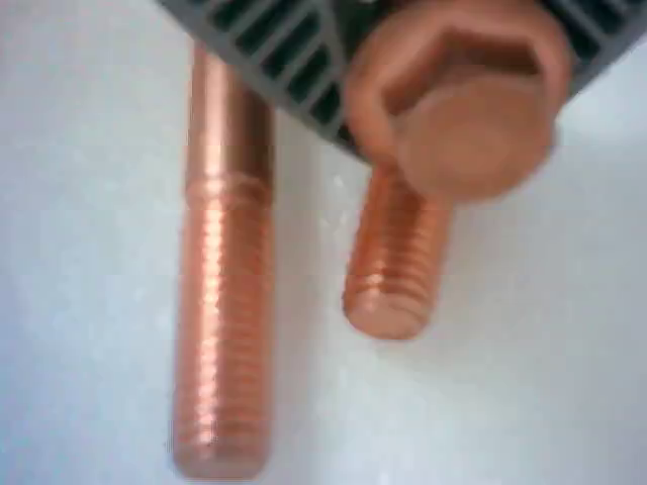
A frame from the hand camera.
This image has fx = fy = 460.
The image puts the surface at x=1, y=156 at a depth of 5 inches.
